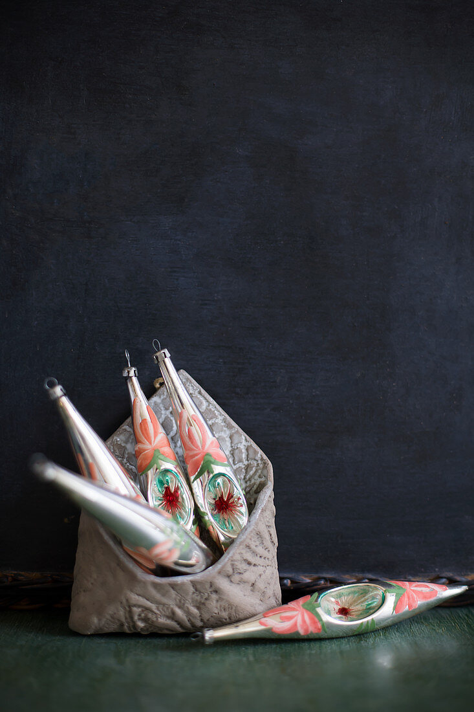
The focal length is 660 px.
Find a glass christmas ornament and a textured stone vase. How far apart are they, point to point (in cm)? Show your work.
Glass christmas ornament: pixel (339, 612), depth ≈ 35.6 cm
Textured stone vase: pixel (180, 595), depth ≈ 33.7 cm
Gap across the image ≈ 8.6 cm
Depth gap = 35.6 - 33.7 = 1.9 cm
Distance = sqrt(gap across the image^2 + depth gap^2) = sqrt(8.6^2 + 1.9^2) = 8.8 cm
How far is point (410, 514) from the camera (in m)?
0.42
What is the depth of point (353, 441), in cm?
42.2
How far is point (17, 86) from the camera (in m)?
0.41
